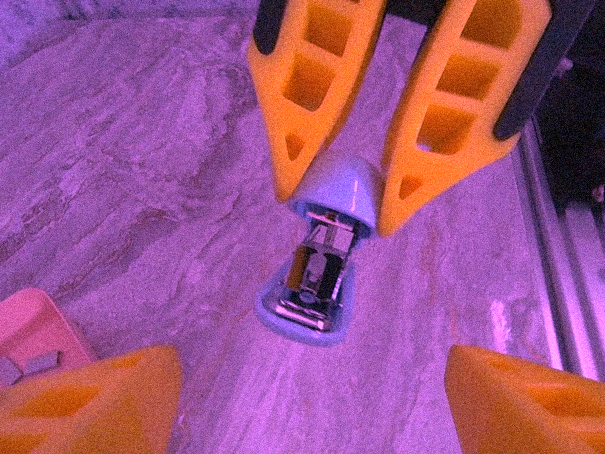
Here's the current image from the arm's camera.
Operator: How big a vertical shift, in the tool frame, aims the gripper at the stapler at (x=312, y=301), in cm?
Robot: 1.1 cm up
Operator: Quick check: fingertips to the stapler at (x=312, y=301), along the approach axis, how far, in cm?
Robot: 1.3 cm
